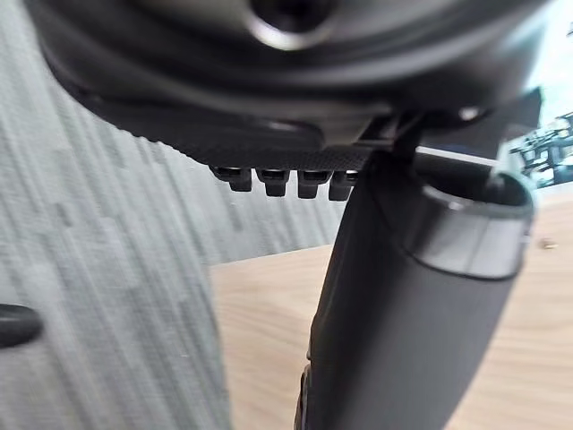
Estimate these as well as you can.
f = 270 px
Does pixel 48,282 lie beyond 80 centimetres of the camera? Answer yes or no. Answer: No.
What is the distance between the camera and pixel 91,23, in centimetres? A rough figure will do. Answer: 4 centimetres.
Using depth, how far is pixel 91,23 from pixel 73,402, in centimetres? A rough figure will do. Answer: 68 centimetres.
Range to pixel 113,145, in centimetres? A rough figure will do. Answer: 59 centimetres.
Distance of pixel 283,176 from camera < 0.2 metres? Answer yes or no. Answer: Yes.
